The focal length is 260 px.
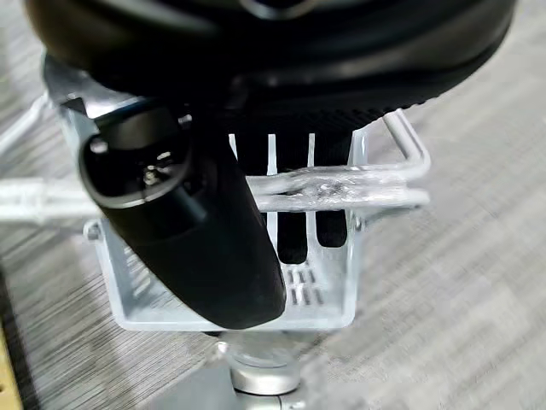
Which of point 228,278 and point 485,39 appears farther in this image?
point 228,278

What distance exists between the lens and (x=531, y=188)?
0.63 metres

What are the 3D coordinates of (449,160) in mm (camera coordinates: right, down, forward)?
(470, -141, 682)

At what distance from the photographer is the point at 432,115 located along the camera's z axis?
732 mm

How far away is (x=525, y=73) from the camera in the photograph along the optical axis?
2.401ft

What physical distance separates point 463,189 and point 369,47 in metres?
0.77

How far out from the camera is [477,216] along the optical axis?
0.63m

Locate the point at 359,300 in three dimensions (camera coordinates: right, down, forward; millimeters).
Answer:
(206, 204, 605)

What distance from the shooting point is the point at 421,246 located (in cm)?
62.4

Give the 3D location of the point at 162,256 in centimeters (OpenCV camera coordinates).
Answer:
(-2.6, 1.0, 6.2)

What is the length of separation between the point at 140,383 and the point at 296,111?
30.08 inches

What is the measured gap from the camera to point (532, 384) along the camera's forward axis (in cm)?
50.9

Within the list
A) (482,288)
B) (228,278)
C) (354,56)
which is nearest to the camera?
(354,56)

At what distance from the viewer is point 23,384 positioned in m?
0.61

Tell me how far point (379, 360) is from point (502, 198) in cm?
49.4

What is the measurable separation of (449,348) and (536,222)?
368mm

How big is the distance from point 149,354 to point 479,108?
1.09 metres

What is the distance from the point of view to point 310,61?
4.8cm

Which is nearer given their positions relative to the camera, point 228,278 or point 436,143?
point 228,278

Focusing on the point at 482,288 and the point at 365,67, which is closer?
the point at 365,67

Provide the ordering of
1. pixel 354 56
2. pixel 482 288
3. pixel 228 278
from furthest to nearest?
pixel 482 288, pixel 228 278, pixel 354 56

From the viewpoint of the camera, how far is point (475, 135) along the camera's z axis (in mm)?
694

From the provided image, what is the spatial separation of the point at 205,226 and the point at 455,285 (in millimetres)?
702
